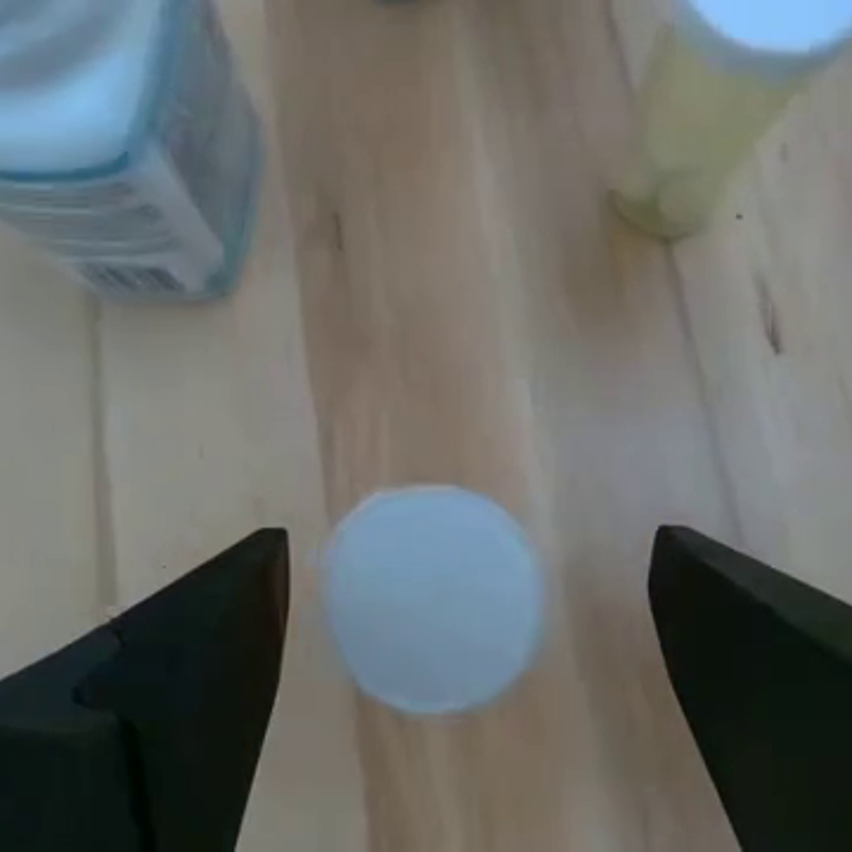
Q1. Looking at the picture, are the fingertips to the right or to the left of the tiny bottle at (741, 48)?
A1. left

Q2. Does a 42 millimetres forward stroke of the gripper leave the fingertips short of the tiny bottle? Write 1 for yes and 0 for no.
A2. 0

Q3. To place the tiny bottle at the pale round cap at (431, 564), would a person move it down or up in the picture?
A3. down

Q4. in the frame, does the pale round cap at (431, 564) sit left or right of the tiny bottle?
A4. left

